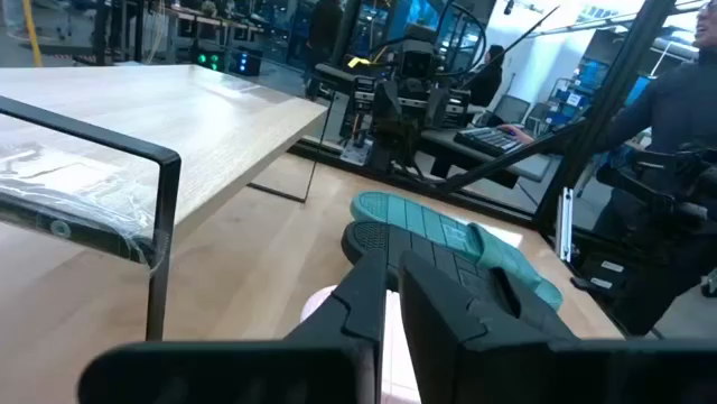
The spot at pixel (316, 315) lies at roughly 0.067 m from the camera.
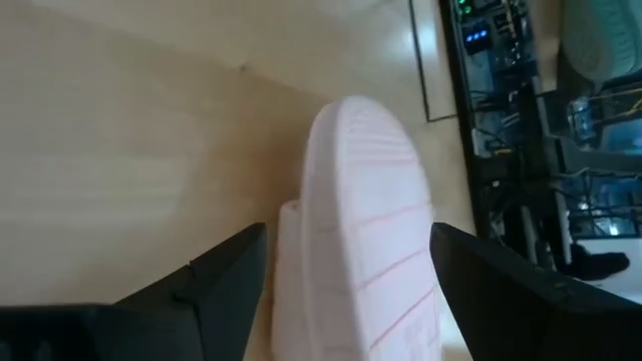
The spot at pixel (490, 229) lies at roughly 0.589 m from the camera.
